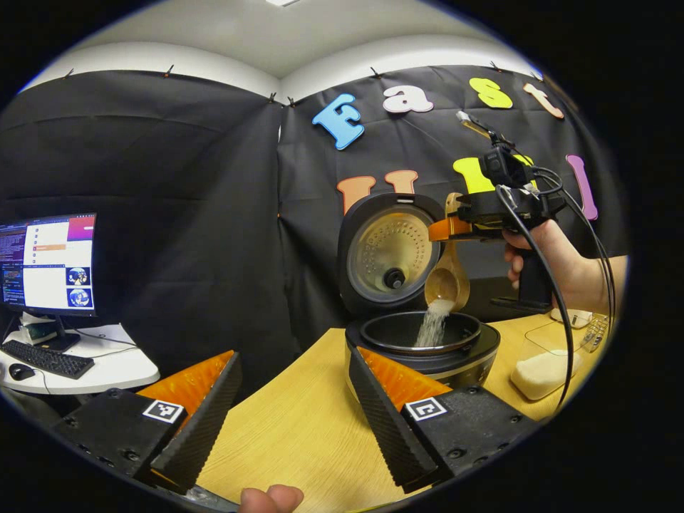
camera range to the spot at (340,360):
0.516 m
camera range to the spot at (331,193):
0.890 m
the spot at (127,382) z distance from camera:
0.206 m
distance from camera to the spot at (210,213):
0.730 m
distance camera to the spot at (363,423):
0.273 m
